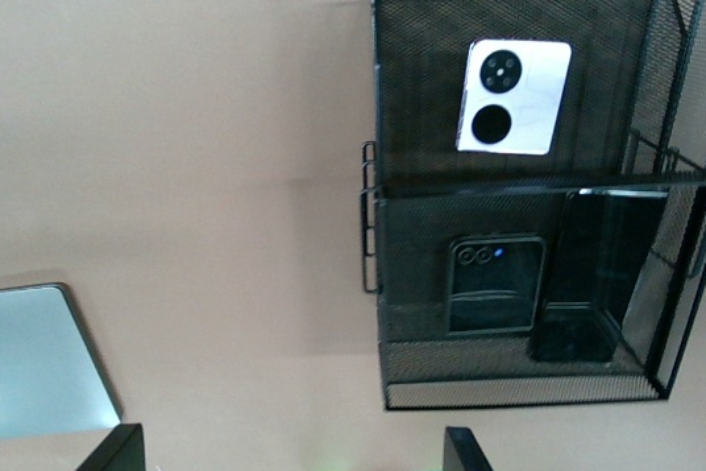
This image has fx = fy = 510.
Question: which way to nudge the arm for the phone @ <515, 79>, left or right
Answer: Pretty sure it's right.

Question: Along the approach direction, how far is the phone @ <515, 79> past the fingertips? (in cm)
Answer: About 23.8 centimeters along the axis.

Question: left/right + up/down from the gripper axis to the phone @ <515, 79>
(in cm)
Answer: Shift 15.1 centimeters right and 16.5 centimeters up.

